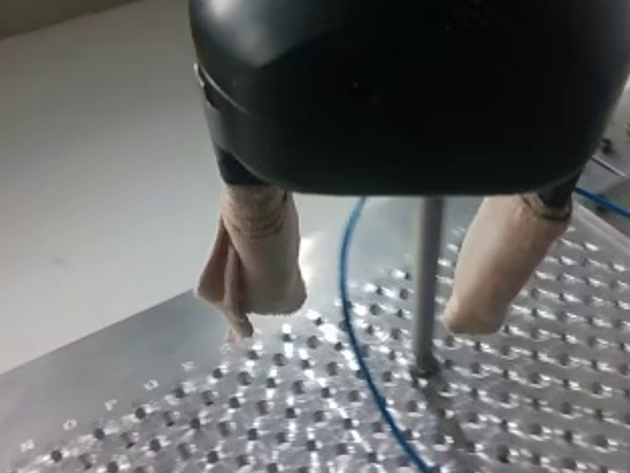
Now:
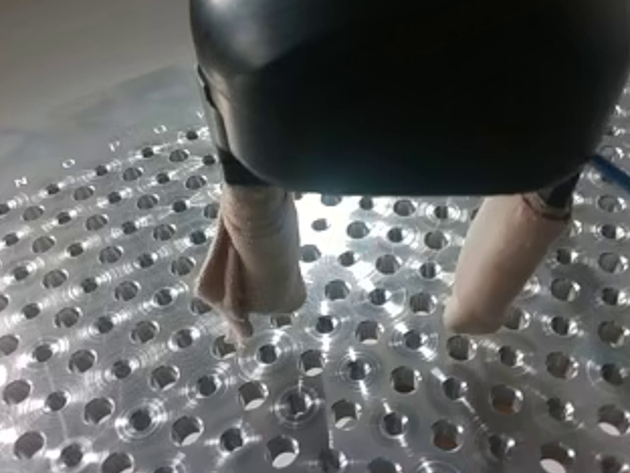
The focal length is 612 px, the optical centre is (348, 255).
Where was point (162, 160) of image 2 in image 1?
[152, 422]
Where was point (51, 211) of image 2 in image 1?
out of view
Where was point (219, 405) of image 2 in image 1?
out of view
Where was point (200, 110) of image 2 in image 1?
[185, 360]
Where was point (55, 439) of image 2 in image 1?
out of view
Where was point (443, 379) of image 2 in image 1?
out of view
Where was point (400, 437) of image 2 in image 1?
out of view
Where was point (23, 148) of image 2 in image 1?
[24, 402]
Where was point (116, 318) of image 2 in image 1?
out of view
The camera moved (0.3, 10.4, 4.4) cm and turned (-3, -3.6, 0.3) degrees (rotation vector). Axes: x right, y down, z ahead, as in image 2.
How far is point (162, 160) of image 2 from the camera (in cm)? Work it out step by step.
In image 1: (152, 422)
Lens distortion: small
Without the rotation = (152, 422) rotated by (3, 3.6, -0.3) degrees = (197, 386)
Disparity in y = 386 - 160 = 226 px
Pixels from centre = 386 - 255 = 131 px
Depth = (focal length * move down - pixels from centre * move ahead) / disparity = (612 * 10.4 - 131 * 4.4) / 226 = (6364.8 - 576.4) / 226 = 5788.4 / 226 = 25.6 cm
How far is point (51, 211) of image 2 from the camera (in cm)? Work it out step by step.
In image 1: out of view, so can't triangulate
Depth: about 24.1 cm
